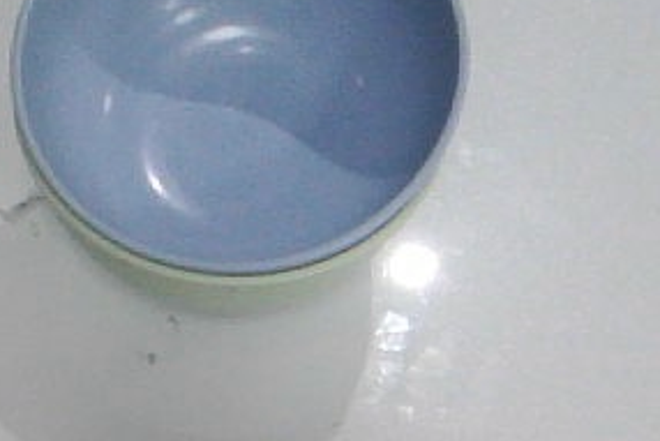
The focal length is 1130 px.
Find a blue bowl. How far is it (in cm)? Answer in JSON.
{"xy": [238, 49], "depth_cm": 39.7}
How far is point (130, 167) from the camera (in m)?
0.389
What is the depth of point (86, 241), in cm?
34.3
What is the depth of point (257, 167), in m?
0.390
